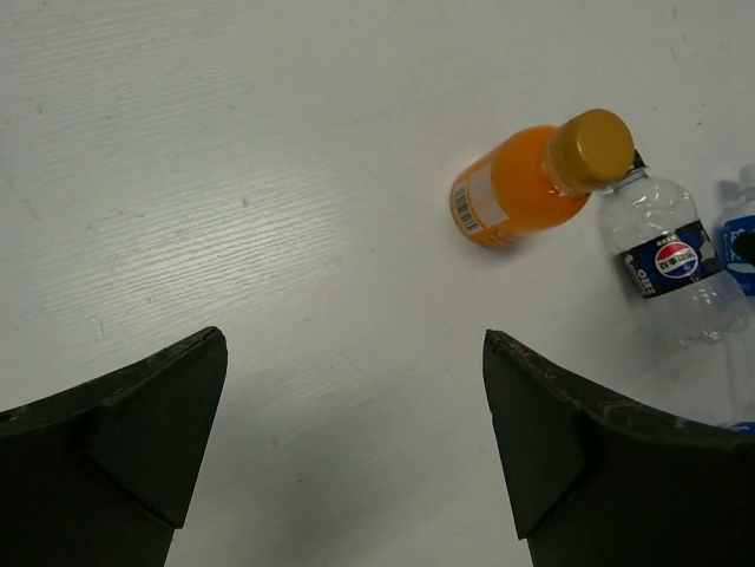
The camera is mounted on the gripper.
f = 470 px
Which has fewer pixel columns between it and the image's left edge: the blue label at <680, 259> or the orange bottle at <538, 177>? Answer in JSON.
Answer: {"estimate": "the orange bottle"}
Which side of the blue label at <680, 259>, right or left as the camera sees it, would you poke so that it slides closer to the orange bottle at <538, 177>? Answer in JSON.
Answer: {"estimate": "right"}
